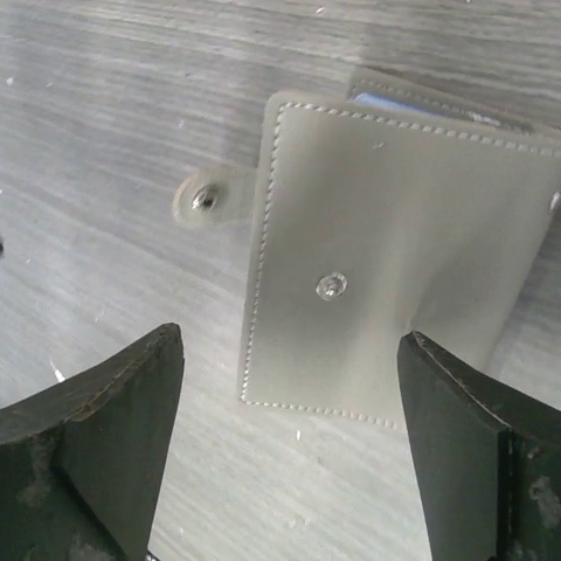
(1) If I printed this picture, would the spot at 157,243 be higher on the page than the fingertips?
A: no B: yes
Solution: B
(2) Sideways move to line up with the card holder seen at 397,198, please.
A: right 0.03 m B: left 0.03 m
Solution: A
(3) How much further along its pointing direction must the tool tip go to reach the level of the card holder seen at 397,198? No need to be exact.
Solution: 0.02 m.
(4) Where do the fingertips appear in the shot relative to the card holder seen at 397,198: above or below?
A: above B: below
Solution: B
